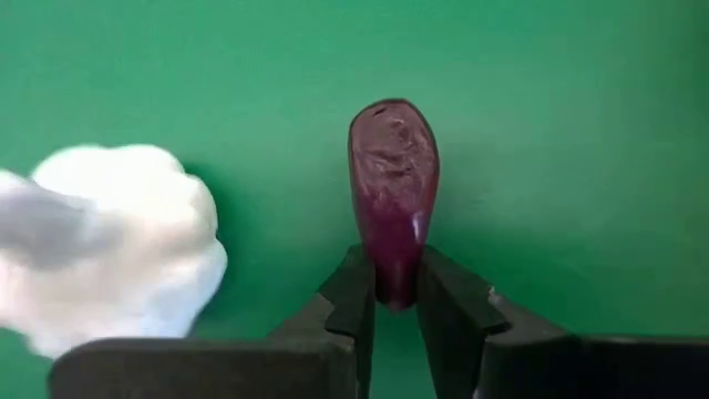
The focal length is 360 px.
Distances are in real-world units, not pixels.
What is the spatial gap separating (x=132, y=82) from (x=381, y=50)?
3.59 inches

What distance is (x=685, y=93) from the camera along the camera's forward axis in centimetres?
11.2

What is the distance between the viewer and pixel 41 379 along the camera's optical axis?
0.13 metres

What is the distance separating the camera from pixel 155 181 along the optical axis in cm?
9.5

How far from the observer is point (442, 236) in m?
0.12

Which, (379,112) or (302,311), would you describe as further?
(379,112)

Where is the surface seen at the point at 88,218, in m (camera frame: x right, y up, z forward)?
(-0.057, -0.003, 0.076)

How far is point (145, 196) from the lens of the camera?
9.1 cm

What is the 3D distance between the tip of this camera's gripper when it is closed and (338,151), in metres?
0.04

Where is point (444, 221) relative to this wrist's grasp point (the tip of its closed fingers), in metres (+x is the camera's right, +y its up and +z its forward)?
(0.018, 0.013, 0.008)

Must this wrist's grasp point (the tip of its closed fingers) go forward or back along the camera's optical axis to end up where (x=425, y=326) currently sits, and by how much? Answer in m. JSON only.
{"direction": "back", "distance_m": 0.022}

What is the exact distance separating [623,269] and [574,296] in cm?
1.7

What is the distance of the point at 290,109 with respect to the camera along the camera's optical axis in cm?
12.4

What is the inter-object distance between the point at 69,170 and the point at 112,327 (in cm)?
4.3

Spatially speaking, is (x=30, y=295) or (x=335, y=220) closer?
(x=30, y=295)

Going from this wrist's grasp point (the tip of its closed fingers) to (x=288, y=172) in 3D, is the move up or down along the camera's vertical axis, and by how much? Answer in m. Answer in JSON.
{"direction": "up", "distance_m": 0.030}

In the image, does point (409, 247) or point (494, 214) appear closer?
point (409, 247)

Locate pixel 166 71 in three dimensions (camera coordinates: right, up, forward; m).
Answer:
(-0.069, 0.048, 0.129)

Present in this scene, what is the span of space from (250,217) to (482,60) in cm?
9.4

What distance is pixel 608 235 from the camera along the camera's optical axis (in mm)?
113

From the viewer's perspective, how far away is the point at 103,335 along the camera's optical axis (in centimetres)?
8.7

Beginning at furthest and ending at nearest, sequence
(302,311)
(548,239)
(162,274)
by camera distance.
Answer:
(548,239), (162,274), (302,311)

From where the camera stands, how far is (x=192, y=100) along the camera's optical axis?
0.418ft

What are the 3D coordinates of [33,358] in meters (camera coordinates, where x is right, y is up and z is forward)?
(-0.117, -0.056, 0.129)

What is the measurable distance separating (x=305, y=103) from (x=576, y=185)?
3.66 inches

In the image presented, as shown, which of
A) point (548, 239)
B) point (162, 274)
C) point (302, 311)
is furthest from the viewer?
point (548, 239)
